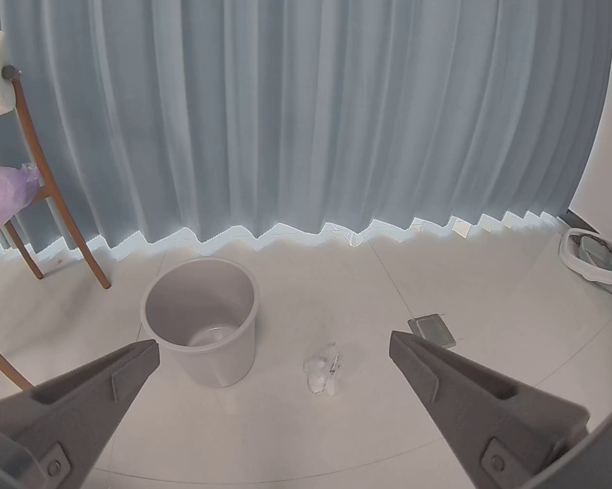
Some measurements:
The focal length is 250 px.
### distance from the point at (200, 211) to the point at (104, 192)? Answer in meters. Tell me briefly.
The point at (200, 211) and the point at (104, 192) sit about 0.354 meters from each other.

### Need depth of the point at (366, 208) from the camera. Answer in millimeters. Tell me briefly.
From the lens, the point at (366, 208) is about 927 millimeters away.

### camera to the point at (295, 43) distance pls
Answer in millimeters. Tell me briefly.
The distance from the camera to the point at (295, 43) is 563 millimeters.

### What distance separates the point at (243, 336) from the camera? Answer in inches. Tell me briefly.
In this image, the depth of the point at (243, 336) is roughly 16.8 inches.

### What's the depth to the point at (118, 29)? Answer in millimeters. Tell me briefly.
The point at (118, 29) sits 389 millimeters from the camera.

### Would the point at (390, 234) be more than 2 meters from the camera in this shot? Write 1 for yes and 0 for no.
0

